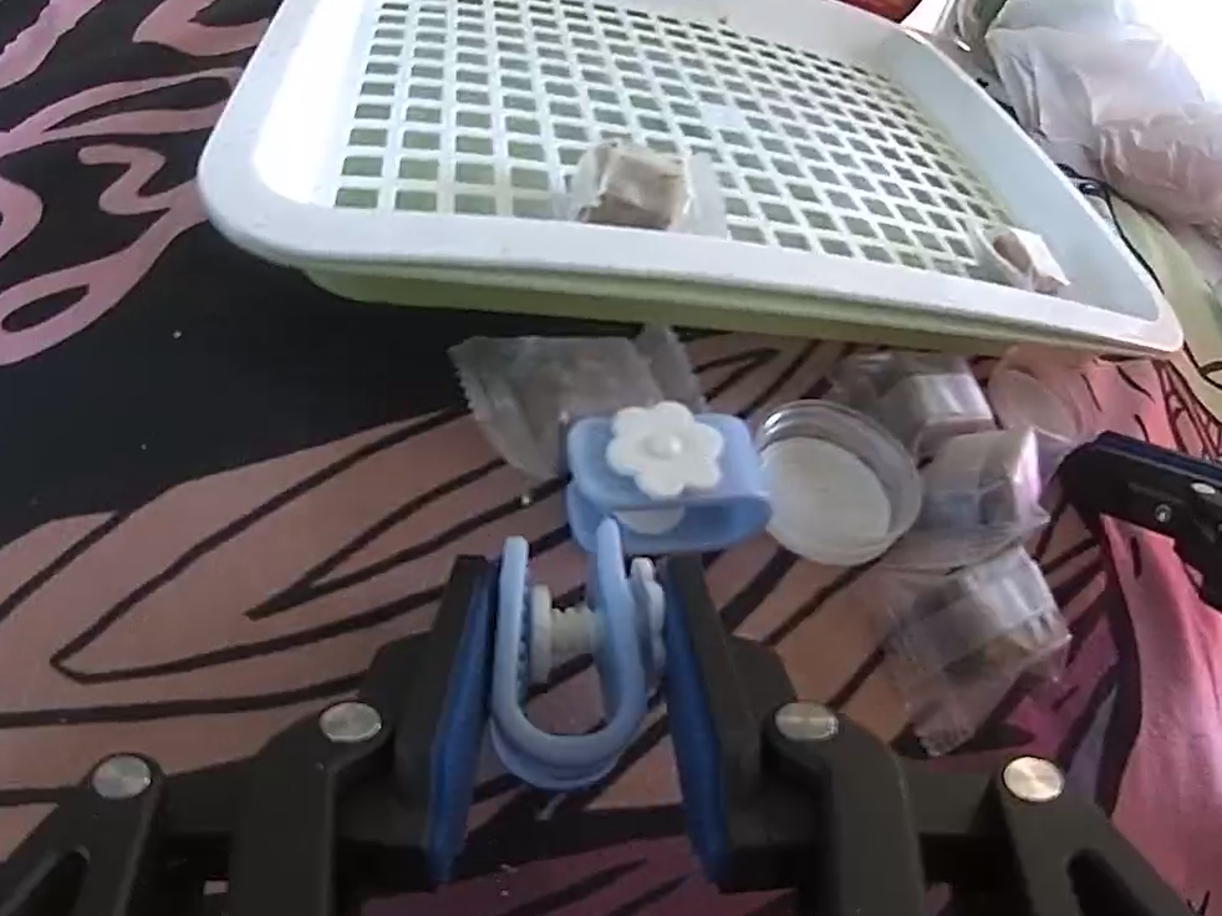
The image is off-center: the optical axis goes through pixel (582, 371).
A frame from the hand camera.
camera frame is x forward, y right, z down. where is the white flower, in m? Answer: [0.141, 0.015, 0.012]
